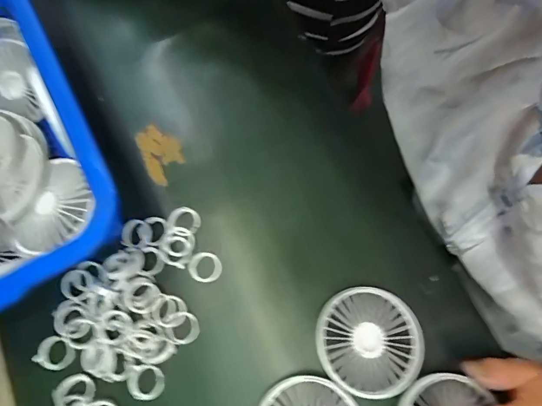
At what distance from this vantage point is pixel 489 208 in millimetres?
257

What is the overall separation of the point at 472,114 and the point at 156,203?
431mm

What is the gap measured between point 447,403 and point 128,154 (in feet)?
1.475

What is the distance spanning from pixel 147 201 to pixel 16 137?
221 millimetres

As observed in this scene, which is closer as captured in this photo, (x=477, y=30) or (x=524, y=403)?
(x=477, y=30)

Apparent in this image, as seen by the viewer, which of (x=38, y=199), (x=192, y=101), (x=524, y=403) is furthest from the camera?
(x=192, y=101)

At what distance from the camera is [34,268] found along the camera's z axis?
0.221 metres

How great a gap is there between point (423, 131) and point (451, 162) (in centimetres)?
3.3

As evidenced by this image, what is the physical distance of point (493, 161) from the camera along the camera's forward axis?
237mm

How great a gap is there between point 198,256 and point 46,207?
132 millimetres

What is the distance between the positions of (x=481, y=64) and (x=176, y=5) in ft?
1.057

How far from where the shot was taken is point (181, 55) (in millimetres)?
391

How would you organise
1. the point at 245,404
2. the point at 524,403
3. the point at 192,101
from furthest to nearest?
the point at 245,404 > the point at 192,101 > the point at 524,403

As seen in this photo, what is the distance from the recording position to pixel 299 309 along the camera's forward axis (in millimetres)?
616

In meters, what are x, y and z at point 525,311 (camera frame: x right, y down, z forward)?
(0.192, 0.082, 0.259)

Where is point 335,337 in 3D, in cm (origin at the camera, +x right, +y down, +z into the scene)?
(5.5, 11.7, 29.7)

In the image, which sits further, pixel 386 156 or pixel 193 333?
pixel 386 156

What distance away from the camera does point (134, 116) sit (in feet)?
1.421

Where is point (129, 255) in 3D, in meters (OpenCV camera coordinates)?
(-0.130, 0.048, 0.317)

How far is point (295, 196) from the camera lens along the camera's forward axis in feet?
2.005

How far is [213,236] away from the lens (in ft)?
1.909

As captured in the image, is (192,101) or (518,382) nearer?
(518,382)

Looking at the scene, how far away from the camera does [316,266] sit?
24.73 inches
